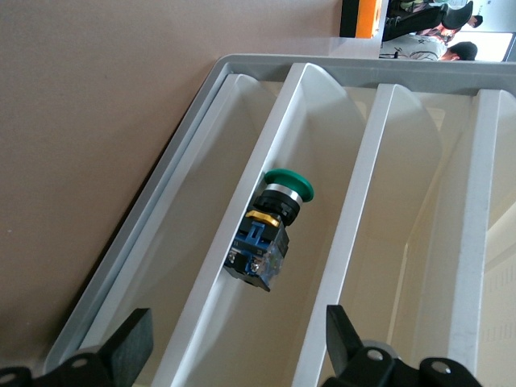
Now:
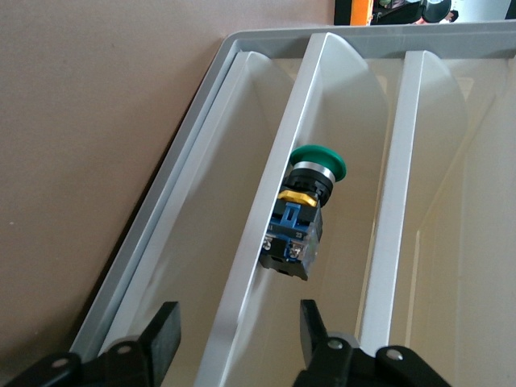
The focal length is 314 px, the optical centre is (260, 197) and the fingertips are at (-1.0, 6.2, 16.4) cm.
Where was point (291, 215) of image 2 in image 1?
[255, 233]
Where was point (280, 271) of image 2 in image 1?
[246, 281]
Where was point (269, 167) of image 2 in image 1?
[239, 189]
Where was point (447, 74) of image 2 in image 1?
[417, 105]
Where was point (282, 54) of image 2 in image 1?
[269, 77]
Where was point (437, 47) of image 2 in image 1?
[408, 81]
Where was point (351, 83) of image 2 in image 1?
[331, 108]
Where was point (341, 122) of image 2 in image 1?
[322, 143]
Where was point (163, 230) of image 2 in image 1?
[145, 240]
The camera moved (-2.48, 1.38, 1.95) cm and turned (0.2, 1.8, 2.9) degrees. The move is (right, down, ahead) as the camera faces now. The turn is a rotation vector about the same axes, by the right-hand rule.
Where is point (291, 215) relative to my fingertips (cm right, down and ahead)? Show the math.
Same point in image 1: (255, 233)
Lens distortion: small
Corrected for the turn = (255, 233) rotated by (-0.2, -1.8, -2.9) degrees = (247, 235)
Parallax in x = 247 - 291 = -44 px
Pixels from centre = 247 - 260 = -13 px
Depth = (focal length × move right - pixels from centre × move ahead) / parallax = (314 × (-2.48) - (-13) × 1.95) / (-44) = (-778.72 - (-25.35)) / (-44) = -753.37 / (-44) = 17.1 cm
Right of the camera = (x - centre x) × depth / focal length = (291 - 260) × 17.1 / 314 = 1.7 cm
Down from the camera = (y - centre y) × depth / focal length = (215 - 197) × 17.1 / 314 = 1.0 cm
From the fingertips = (right, down, depth) - fingertips = (1.7, 1.0, 17.1) - (-1.0, 6.2, 16.4) = (2.7, -5.2, 0.7) cm
Would the fingertips close on that exact spot? no
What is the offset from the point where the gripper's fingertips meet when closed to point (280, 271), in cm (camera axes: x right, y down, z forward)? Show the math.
Same point in image 1: (246, 281)
Lens distortion: small
Corrected for the turn = (246, 281) rotated by (-0.2, -1.8, -2.9) degrees = (240, 283)
Parallax in x = 240 - 280 = -40 px
Pixels from centre = 240 - 260 = -20 px
Depth = (focal length × move right - pixels from centre × move ahead) / parallax = (314 × (-2.48) - (-20) × 1.95) / (-40) = (-778.72 - (-39)) / (-40) = -739.72 / (-40) = 18.5 cm
Right of the camera = (x - centre x) × depth / focal length = (280 - 260) × 18.5 / 314 = 1.2 cm
Down from the camera = (y - centre y) × depth / focal length = (271 - 197) × 18.5 / 314 = 4.4 cm
From the fingertips = (right, down, depth) - fingertips = (1.2, 4.4, 18.5) - (-1.0, 6.2, 16.4) = (2.2, -1.8, 2.1) cm
Would the fingertips close on that exact spot? no
